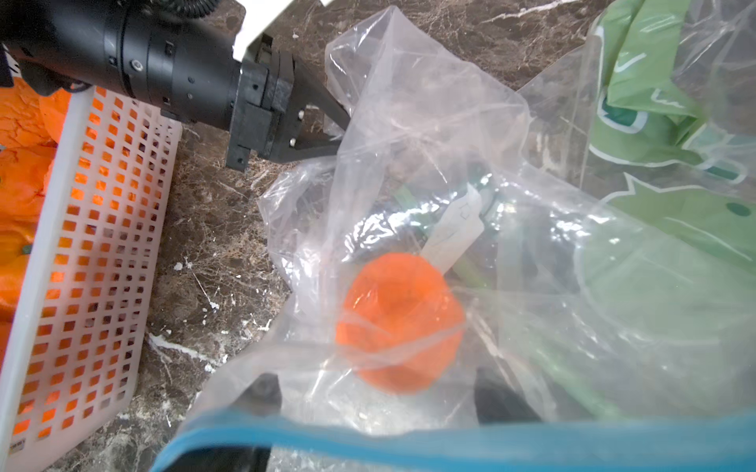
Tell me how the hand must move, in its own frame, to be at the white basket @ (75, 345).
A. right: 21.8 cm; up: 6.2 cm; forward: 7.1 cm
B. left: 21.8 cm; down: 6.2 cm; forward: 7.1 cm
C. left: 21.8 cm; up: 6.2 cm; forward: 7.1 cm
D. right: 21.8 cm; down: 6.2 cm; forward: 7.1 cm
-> B
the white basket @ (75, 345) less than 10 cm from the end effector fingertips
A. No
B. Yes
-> A
